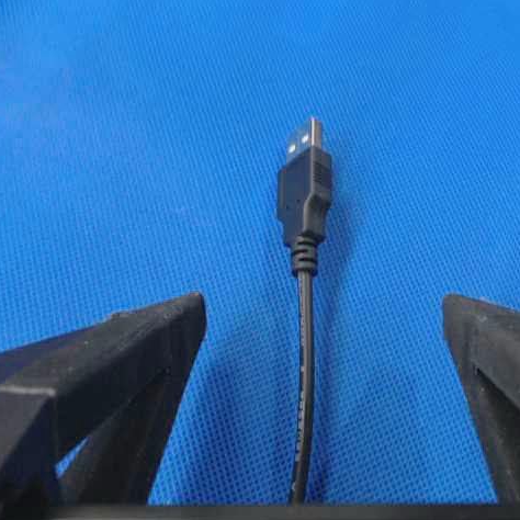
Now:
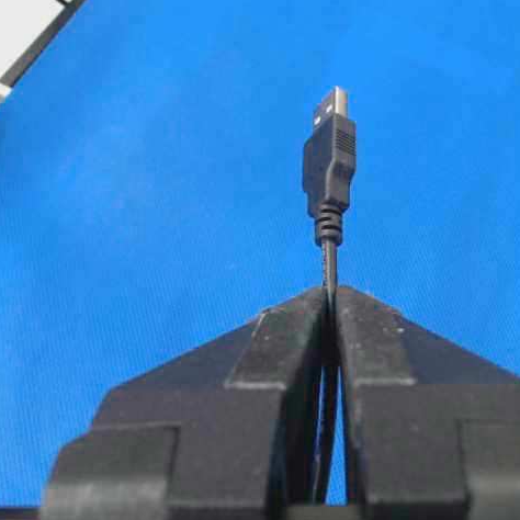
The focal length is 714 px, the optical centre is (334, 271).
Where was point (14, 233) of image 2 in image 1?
out of view
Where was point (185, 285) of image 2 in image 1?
[119, 233]
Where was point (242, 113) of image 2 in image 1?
[197, 30]
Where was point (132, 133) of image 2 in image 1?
[57, 53]
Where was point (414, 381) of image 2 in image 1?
on the gripper
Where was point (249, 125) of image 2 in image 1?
[206, 44]
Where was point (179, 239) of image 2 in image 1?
[112, 177]
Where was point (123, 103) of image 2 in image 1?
[48, 20]
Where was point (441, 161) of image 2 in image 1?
[446, 83]
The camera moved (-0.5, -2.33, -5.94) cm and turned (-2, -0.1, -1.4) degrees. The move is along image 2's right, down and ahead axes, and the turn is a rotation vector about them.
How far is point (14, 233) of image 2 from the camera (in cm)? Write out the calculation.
Same point in image 1: out of view, so can't triangulate
Depth ≈ 25.5 cm
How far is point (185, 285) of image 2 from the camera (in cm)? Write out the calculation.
Same point in image 1: (119, 233)
Lens distortion: small
Corrected for the turn = (119, 233) rotated by (2, 0.1, 1.4) degrees = (121, 203)
Disparity in y = 203 − 285 = -82 px
Pixels from centre = 203 − 271 = -68 px
Depth = (focal length × move down − pixels from centre × move ahead) ÷ disparity = (714 × (-2.33) − (-68) × (-5.94)) ÷ (-82) = (-1663.62 − 403.92) ÷ (-82) = -2067.54 ÷ (-82) = 25.2 cm
